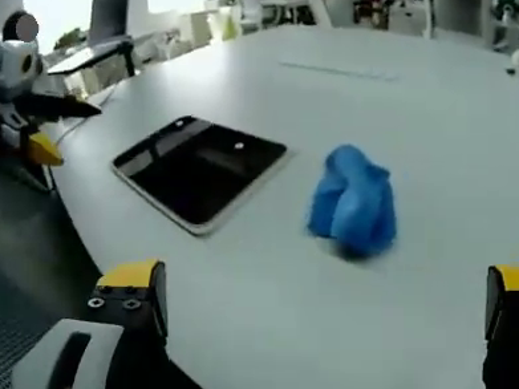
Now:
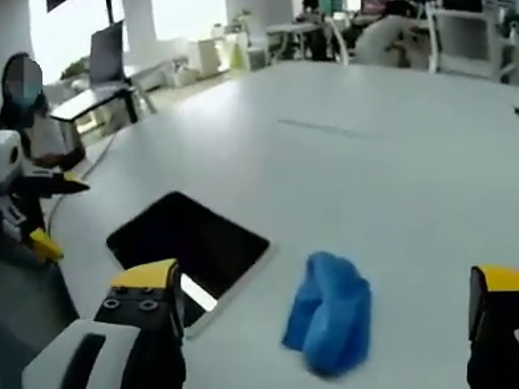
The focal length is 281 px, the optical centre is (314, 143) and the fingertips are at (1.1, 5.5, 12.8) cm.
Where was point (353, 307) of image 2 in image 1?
[379, 190]
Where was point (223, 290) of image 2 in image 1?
[240, 188]
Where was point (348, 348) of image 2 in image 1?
[377, 230]
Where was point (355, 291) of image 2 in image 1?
[379, 178]
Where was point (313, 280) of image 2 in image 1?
[335, 172]
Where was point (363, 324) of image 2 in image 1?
[387, 212]
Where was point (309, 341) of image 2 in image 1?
[338, 221]
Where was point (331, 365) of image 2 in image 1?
[363, 242]
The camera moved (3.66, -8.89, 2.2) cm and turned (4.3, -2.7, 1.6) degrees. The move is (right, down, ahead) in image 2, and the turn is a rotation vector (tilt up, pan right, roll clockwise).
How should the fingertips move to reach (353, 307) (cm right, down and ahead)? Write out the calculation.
Same point in image 1: (379, 190)
Lens distortion: too large to triangulate
Estimated depth ≈ 21.8 cm
Right of the camera ≈ 3.5 cm
Down from the camera ≈ 14.6 cm
Offset = (right, down, depth) − fingertips = (3.5, 14.6, 21.8) − (1.1, 5.5, 12.8) = (2.4, 9.1, 9.0) cm
Between the fingers? no
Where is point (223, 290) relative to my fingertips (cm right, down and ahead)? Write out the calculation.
Same point in image 1: (240, 188)
Lens distortion: too large to triangulate
Estimated depth ≈ 26.5 cm
Right of the camera ≈ -9.9 cm
Down from the camera ≈ 16.0 cm
Offset = (right, down, depth) − fingertips = (-9.9, 16.0, 26.5) − (1.1, 5.5, 12.8) = (-11.0, 10.5, 13.7) cm
Between the fingers? no
